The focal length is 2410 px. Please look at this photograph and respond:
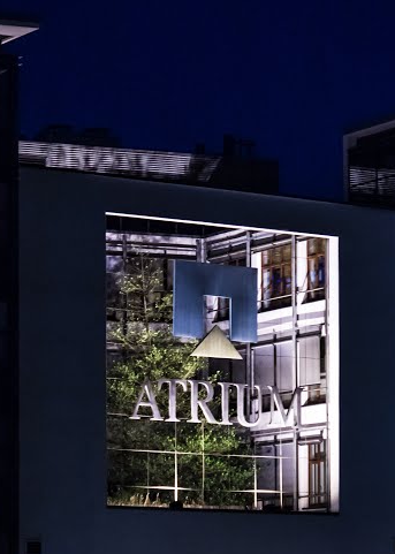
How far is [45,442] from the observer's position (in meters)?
79.1

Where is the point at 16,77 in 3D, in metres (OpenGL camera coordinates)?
(-5.76, 6.35, -76.86)

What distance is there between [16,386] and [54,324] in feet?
13.6

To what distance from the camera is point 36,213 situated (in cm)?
7926

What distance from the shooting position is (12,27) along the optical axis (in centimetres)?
7652

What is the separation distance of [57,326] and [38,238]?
2.98m

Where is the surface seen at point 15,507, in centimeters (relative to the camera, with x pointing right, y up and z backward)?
(-574, -727, -7580)

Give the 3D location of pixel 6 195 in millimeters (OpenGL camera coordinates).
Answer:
(-6074, 2597, -76523)

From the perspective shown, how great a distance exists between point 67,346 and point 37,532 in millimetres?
6294

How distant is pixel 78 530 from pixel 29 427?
388 centimetres

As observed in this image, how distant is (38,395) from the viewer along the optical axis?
3110 inches

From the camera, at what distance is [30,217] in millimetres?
79134

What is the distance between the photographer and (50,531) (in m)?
78.8

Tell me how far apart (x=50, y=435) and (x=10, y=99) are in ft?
36.8

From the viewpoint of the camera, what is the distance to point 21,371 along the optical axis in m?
78.6

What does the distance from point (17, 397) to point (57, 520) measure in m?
5.16

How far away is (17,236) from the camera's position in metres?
77.8

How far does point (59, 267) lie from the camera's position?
79783 millimetres
